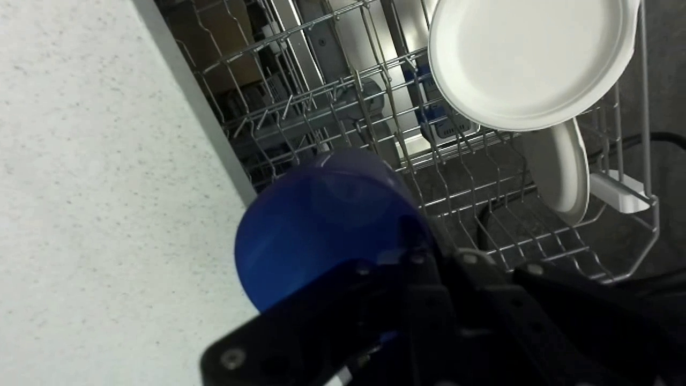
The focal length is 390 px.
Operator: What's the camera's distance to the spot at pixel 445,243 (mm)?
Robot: 140 millimetres
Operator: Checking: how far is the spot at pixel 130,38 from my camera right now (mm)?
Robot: 204 millimetres
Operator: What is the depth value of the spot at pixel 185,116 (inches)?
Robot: 9 inches
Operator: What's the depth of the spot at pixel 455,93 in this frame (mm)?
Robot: 399 millimetres
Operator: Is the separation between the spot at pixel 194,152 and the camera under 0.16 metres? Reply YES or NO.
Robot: NO
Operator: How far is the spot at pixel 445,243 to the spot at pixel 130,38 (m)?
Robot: 0.19 metres
